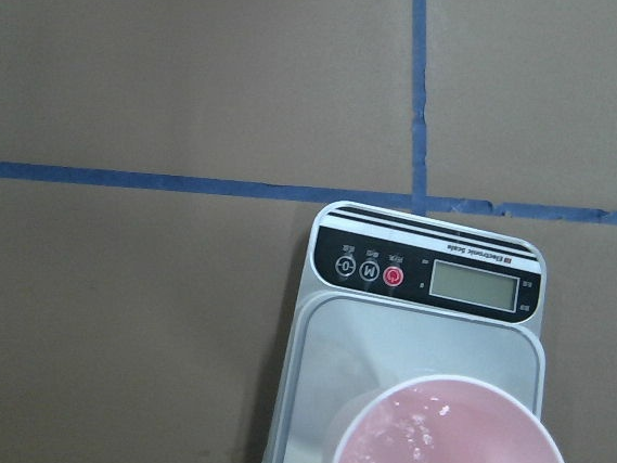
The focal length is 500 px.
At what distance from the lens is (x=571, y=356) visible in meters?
0.332

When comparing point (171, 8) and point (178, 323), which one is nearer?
point (178, 323)

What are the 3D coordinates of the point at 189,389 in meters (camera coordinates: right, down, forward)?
(-0.071, 0.094, 0.297)

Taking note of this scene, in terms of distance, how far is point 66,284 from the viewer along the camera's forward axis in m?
0.297

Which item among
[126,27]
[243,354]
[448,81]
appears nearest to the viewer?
[243,354]

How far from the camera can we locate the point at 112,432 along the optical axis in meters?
0.288

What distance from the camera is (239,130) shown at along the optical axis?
1.066ft

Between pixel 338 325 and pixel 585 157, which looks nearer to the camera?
pixel 338 325

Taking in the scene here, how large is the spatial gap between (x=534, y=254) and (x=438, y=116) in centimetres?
10.9

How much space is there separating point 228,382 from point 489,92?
259 millimetres

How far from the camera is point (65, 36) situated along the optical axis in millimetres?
319

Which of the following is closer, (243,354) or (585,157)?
(243,354)

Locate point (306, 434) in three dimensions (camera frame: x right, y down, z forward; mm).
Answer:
(-1, 109, 272)

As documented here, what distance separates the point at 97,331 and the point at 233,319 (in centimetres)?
8.0

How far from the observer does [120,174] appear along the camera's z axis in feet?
1.019

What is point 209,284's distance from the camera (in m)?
0.308

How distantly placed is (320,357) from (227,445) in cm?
7.9

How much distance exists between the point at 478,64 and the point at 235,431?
290 millimetres

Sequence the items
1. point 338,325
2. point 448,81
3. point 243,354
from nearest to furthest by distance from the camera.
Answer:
point 338,325, point 243,354, point 448,81

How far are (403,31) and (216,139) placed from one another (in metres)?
0.150

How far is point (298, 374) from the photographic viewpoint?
27.6 centimetres

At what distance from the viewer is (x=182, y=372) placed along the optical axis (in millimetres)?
298

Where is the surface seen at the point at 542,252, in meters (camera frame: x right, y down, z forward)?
(0.156, 0.014, 0.340)
